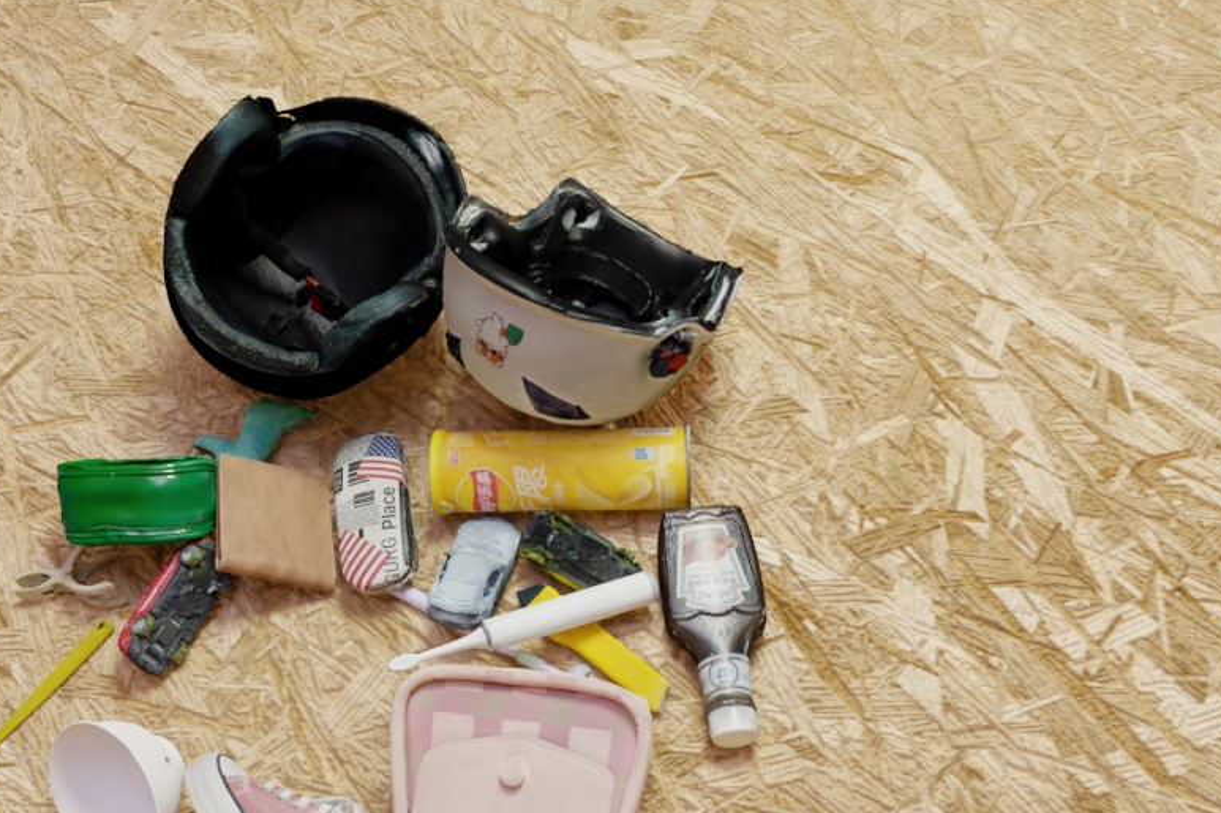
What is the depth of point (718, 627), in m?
1.101
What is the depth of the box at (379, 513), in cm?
121.8
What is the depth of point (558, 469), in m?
1.160
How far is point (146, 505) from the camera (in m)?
1.186
